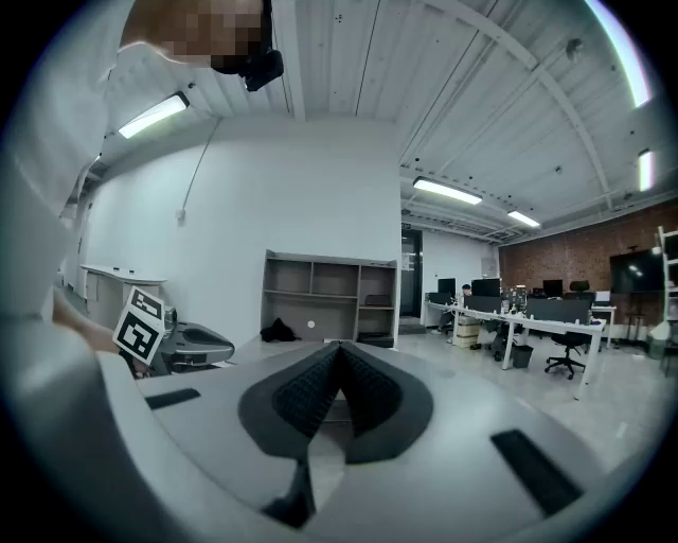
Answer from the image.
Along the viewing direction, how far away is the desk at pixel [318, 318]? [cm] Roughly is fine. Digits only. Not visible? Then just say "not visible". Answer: 110
